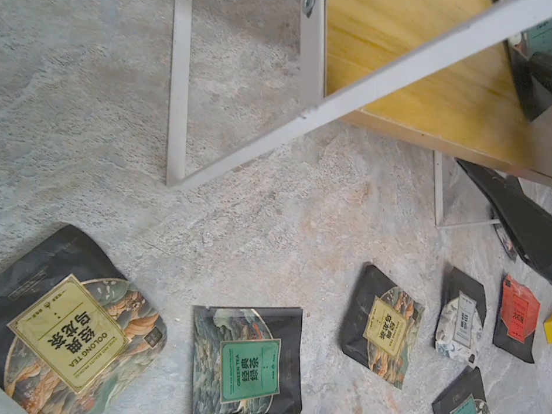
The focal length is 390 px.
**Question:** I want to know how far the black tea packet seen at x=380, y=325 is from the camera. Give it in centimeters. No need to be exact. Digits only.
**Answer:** 35

